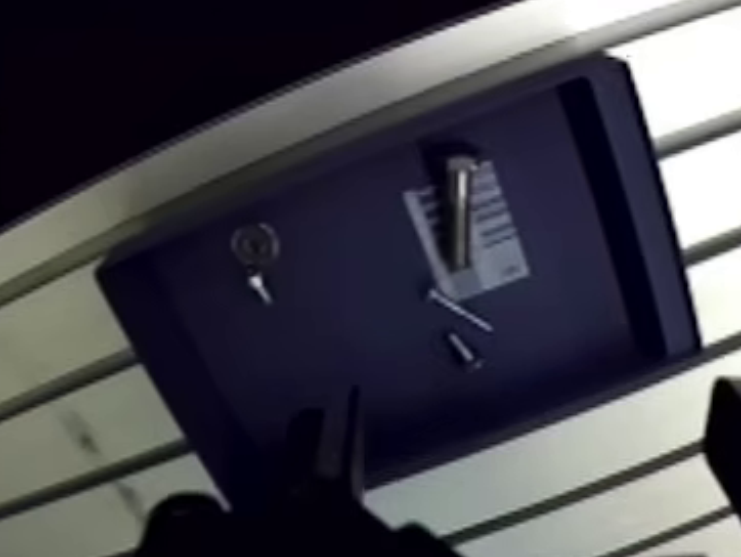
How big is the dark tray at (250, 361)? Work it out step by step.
Actual size ≈ 20.7 cm
Edges: (162, 392), (663, 202)
Size in the image = sqrt((663 - 162)^2 + (392 - 202)^2) = 536 px
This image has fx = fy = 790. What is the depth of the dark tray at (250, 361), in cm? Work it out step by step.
Distance from the camera = focal length * actual size / size in the image = 790 * 20.7 / 536 = 30.5 cm
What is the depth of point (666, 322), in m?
0.30
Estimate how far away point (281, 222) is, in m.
0.30
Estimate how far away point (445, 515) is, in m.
0.37
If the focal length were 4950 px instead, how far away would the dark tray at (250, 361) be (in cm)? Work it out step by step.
Distance from the camera = focal length * actual size / size in the image = 4950 * 20.7 / 536 = 191.2 cm
